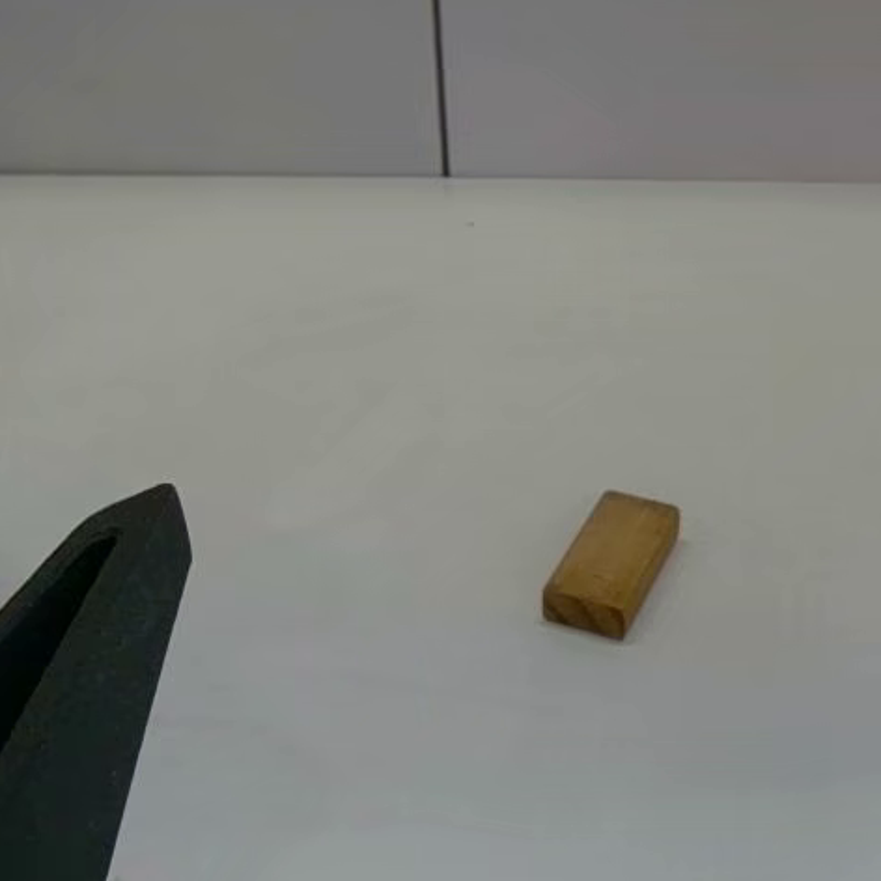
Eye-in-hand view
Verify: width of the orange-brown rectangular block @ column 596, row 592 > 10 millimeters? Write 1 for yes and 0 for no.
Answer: 1
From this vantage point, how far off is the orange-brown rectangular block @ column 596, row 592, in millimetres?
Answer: 368 millimeters
